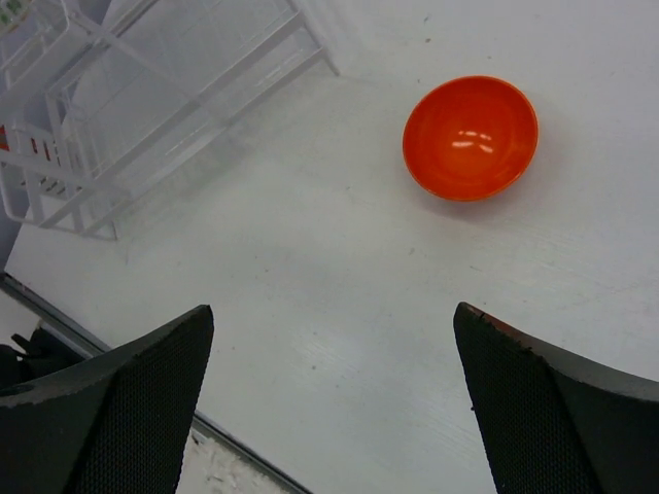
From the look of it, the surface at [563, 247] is 0.353 m from the camera.
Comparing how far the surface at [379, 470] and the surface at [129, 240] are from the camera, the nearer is the surface at [379, 470].
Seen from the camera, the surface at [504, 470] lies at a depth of 0.106 m.
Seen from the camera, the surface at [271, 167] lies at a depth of 0.484 m.
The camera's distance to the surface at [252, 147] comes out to 0.499 m.
